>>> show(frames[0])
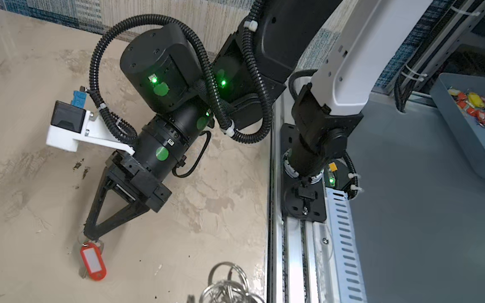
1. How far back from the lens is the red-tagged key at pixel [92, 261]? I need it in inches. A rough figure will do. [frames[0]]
Approx. 12 inches
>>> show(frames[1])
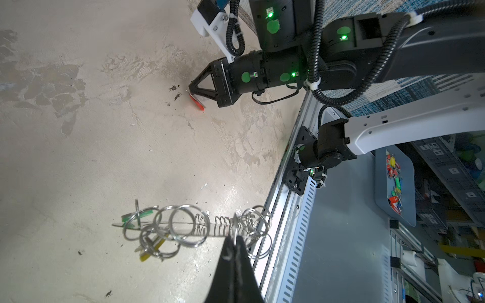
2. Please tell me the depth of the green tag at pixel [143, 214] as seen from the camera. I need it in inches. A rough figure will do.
Approx. 11 inches
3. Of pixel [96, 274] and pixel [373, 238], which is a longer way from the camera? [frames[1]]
Pixel [373, 238]
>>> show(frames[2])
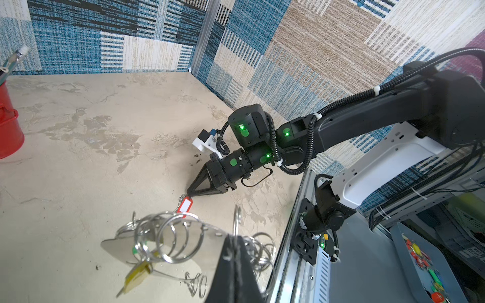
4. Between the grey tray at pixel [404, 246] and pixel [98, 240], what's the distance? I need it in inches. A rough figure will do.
Approx. 37 inches
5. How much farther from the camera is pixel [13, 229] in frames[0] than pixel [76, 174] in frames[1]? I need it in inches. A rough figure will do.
3 inches
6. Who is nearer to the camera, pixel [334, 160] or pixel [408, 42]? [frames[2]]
Pixel [408, 42]
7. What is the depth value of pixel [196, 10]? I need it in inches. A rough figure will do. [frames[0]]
Approx. 27 inches
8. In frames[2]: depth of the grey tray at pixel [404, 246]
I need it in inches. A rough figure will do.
Approx. 24 inches
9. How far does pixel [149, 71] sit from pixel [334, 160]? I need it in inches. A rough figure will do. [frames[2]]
Approx. 33 inches
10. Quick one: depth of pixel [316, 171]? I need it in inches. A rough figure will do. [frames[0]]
Approx. 19 inches
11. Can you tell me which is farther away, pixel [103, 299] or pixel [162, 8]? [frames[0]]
Pixel [162, 8]
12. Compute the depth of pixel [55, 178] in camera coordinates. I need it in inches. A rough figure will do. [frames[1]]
Approx. 9 inches
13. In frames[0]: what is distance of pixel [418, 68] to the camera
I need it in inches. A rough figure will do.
Approx. 29 inches
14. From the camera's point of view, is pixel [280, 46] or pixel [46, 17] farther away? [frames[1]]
Pixel [46, 17]
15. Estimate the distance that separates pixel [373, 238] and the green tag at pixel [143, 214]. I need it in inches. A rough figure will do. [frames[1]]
Approx. 27 inches
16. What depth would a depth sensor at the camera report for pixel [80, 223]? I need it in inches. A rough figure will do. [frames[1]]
Approx. 9 inches
